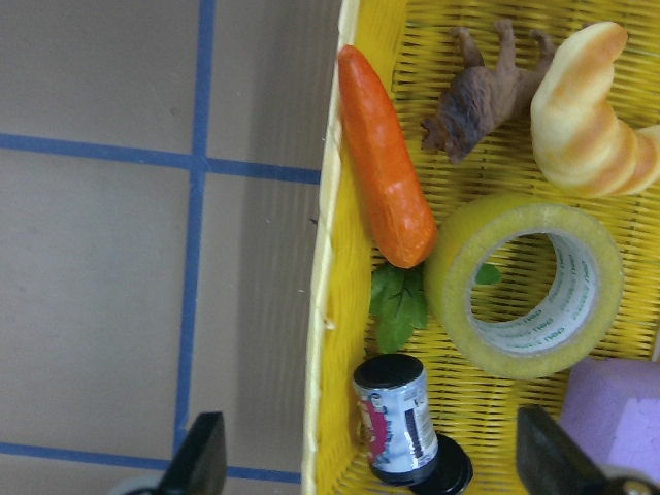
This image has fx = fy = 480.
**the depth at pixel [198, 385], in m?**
0.357 meters, roughly.

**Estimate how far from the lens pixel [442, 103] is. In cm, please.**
About 28.4 centimeters from the camera.

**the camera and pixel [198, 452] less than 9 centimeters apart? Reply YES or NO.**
NO

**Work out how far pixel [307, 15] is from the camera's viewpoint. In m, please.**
It's 0.297 meters away.

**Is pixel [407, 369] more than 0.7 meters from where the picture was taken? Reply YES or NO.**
NO

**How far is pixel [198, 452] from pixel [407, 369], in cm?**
21.2 centimeters

